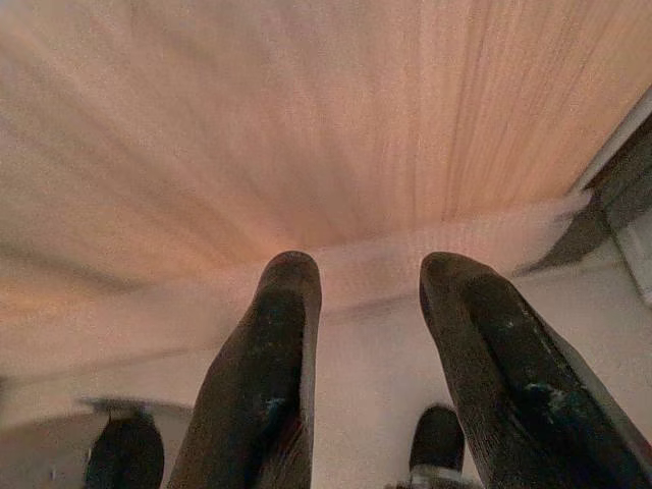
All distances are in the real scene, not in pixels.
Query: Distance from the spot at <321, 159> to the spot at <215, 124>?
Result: Around 3.0 in
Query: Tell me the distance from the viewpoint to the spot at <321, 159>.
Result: Around 10.9 in
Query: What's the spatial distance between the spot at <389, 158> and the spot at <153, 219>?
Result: Around 7.4 in
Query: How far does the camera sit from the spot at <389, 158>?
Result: Around 11.4 in
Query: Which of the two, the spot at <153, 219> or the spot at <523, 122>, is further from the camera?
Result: The spot at <153, 219>
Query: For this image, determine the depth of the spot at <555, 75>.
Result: Around 9.2 in
